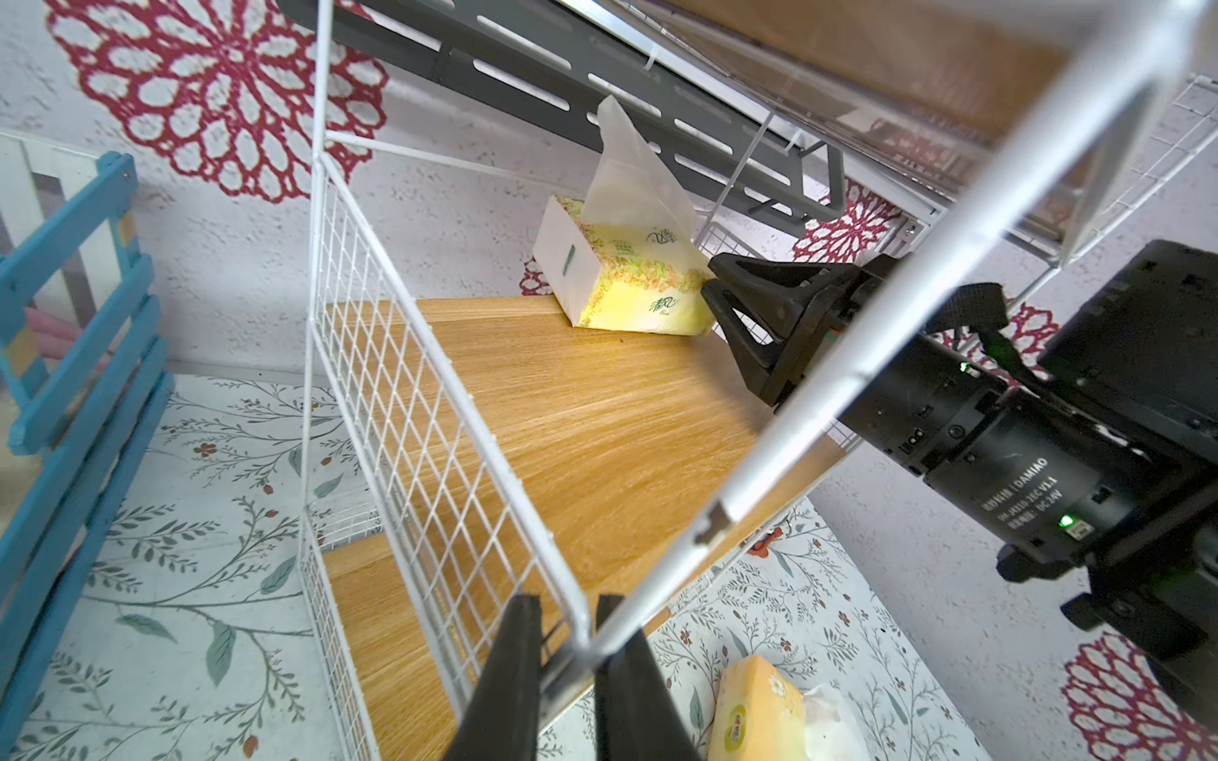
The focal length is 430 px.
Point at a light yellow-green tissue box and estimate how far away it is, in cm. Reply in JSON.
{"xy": [623, 276], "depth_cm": 24.3}
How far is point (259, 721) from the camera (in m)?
0.274
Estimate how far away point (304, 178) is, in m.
0.375
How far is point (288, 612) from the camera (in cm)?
32.1
